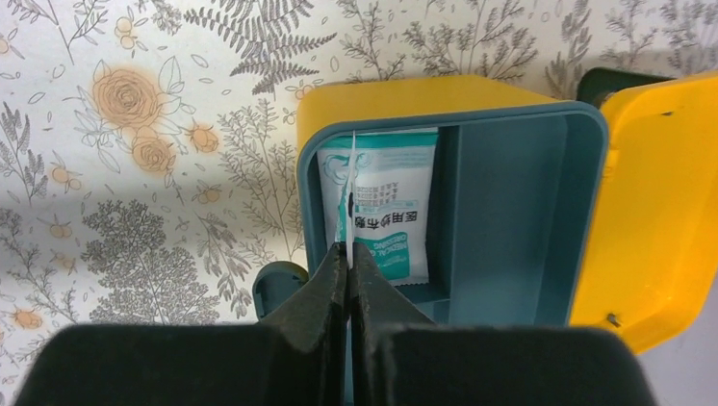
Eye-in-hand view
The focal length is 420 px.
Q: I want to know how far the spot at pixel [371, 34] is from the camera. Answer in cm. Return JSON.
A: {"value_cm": 29.0}
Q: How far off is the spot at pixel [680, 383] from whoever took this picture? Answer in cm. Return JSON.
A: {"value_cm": 44.4}
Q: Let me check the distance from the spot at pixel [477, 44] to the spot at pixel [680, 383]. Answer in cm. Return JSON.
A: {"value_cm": 42.2}
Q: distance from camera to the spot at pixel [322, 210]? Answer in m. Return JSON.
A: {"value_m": 0.214}
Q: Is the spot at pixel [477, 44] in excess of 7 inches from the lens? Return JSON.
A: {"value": true}
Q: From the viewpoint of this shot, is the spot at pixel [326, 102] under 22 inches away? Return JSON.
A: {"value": true}
